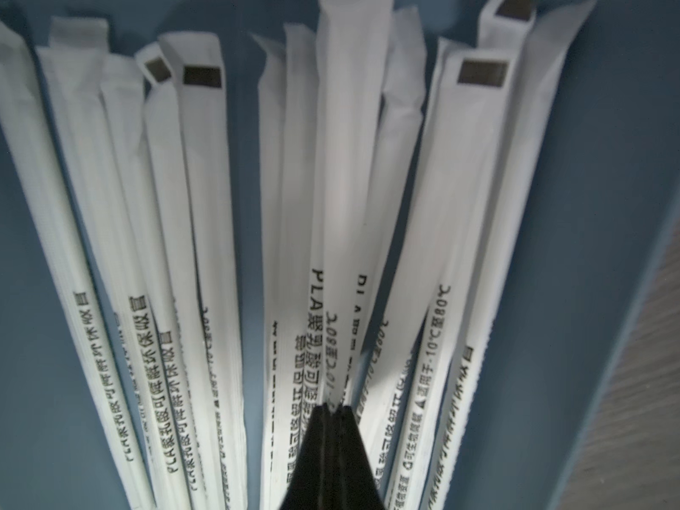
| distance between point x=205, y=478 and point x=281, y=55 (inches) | 6 |
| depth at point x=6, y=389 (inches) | 4 |
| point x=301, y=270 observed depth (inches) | 4 |
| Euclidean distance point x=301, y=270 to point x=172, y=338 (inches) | 2 |
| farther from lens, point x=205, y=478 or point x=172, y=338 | point x=205, y=478 |
